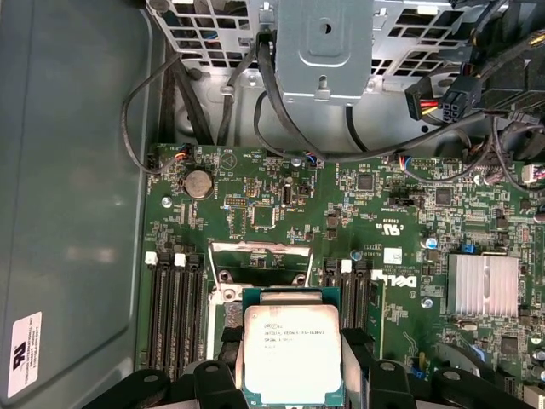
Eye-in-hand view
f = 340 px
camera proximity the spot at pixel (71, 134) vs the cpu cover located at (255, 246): spot at pixel (71, 134)
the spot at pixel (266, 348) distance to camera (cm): 14.5
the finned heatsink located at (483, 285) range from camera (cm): 23.3
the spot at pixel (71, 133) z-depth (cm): 16.3
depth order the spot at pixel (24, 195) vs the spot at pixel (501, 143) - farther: spot at pixel (501, 143)
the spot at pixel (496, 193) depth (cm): 24.7
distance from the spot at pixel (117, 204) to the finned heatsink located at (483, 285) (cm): 25.3
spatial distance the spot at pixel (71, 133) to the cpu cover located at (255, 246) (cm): 13.7
